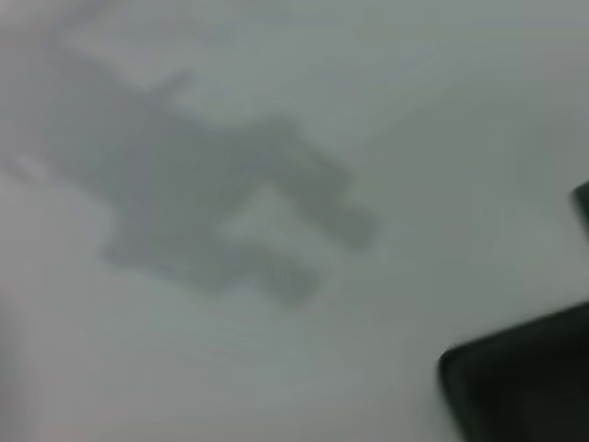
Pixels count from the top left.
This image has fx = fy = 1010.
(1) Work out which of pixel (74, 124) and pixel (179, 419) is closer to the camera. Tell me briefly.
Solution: Depth-wise, of pixel (74, 124) and pixel (179, 419), the nearer is pixel (179, 419).
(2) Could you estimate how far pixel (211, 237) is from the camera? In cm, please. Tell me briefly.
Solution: The z-distance from the camera to pixel (211, 237) is 37.6 cm.
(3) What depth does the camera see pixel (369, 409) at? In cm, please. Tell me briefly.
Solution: The distance between the lens and pixel (369, 409) is 31.9 cm.
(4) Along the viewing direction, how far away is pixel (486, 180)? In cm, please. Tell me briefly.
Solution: The camera is separated from pixel (486, 180) by 37.4 cm.
